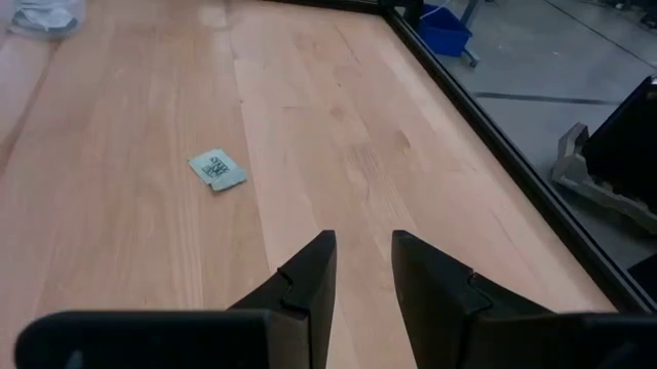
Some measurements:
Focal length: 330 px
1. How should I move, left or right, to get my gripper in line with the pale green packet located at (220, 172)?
left
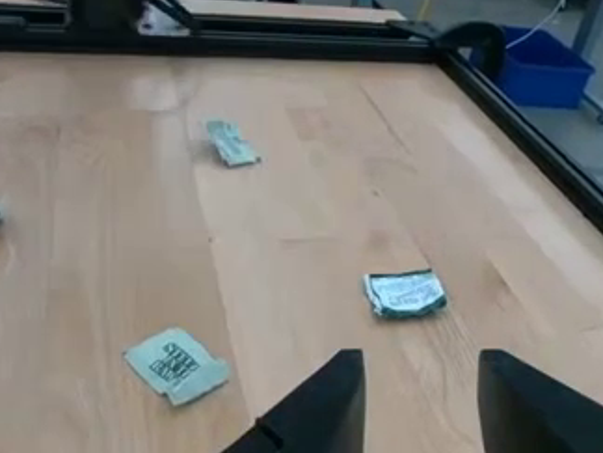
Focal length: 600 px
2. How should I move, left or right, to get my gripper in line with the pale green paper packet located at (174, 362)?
left
